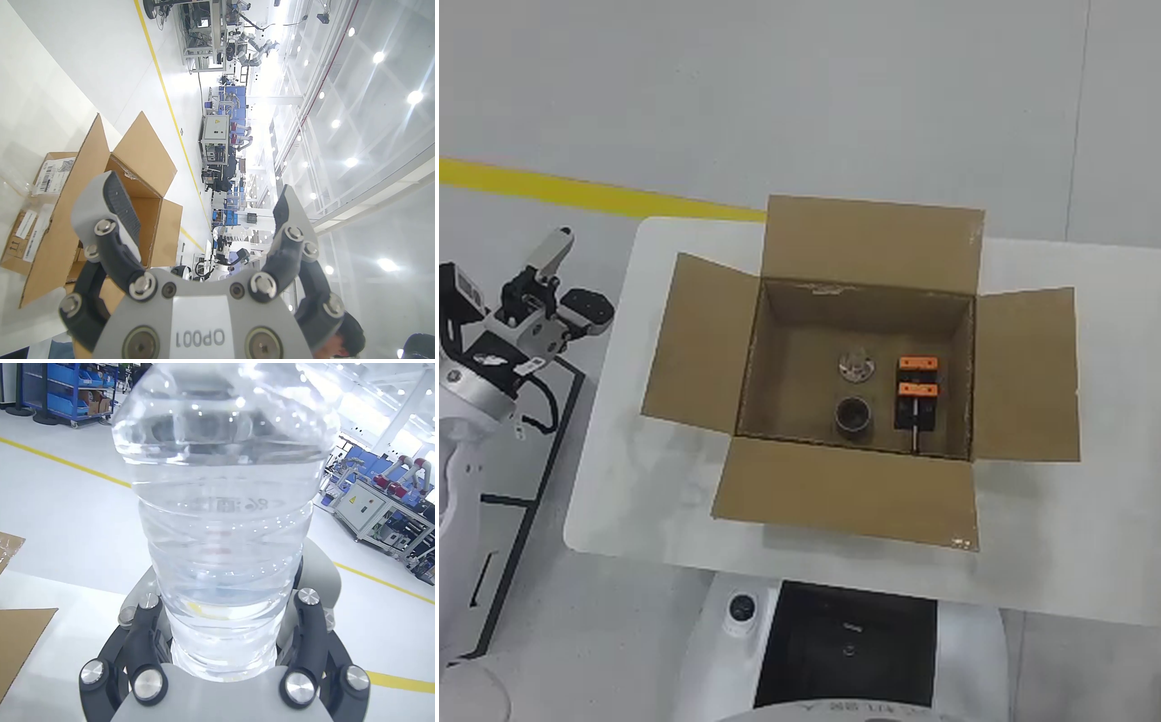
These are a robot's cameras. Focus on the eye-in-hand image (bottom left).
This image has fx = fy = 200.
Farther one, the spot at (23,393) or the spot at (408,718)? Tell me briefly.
The farther one is the spot at (23,393).

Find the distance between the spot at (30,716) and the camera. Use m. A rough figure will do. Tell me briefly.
That's 0.3 metres.

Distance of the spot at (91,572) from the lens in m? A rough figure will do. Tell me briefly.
1.2 metres.

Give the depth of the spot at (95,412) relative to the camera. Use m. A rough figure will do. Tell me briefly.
Close to 3.1 metres.

